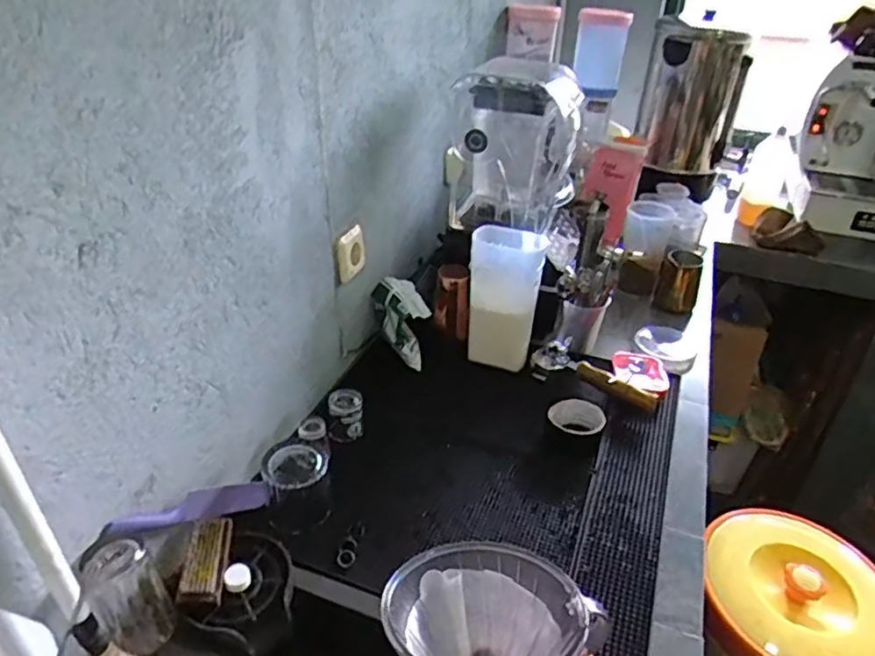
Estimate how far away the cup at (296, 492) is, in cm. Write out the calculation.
Edge pixels: (295, 438), (295, 535)
True size ≈ 12.6 cm
Size in the image = 535 - 438 = 97 px
Focal length ≈ 620 px
Distance from the camera = focal length × true size / size in the image = 620 × 12.6 / 97 = 80.5 cm
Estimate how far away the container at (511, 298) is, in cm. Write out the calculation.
Edge pixels: (513, 228), (488, 366)
True size ≈ 24.8 cm
Size in the image = √((513 - 488)² + (366 - 228)²) = 140 px
Distance from the camera = focal length × true size / size in the image = 620 × 24.8 / 140 = 109.8 cm
